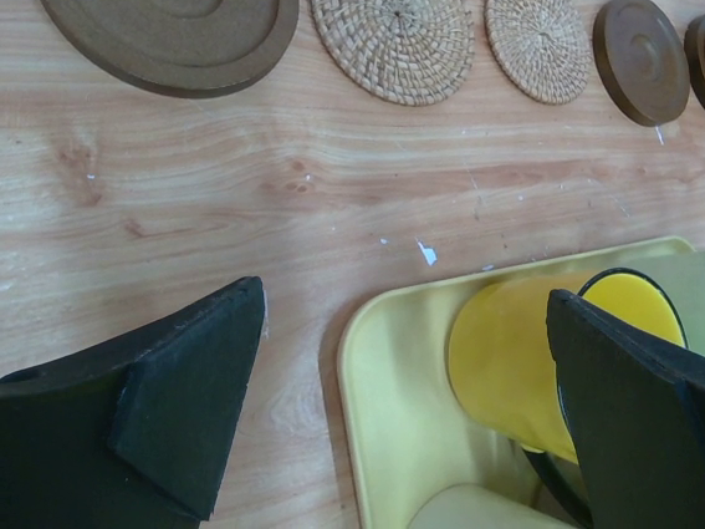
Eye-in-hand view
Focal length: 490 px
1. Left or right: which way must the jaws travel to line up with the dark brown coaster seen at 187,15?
left
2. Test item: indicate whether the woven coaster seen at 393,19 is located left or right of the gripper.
left
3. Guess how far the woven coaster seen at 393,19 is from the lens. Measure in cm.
27.4
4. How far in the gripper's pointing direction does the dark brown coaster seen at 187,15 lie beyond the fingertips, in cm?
13.1
